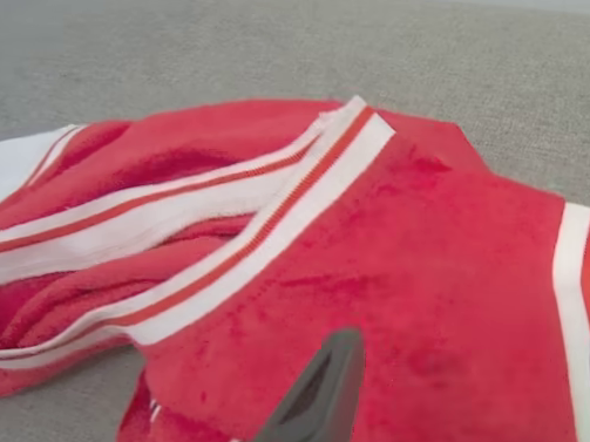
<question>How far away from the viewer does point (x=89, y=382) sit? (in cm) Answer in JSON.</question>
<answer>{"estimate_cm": 24.6}</answer>
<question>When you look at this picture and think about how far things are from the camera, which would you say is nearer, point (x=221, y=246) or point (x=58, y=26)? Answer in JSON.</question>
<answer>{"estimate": "point (x=221, y=246)"}</answer>
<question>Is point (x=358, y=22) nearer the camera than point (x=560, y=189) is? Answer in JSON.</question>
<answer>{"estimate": false}</answer>
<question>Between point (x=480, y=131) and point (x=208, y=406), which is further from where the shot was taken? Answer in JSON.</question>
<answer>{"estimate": "point (x=480, y=131)"}</answer>
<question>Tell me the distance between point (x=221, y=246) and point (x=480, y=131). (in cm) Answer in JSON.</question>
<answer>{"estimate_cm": 14.1}</answer>
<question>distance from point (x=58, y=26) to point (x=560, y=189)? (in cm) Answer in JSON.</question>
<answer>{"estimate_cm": 36.4}</answer>
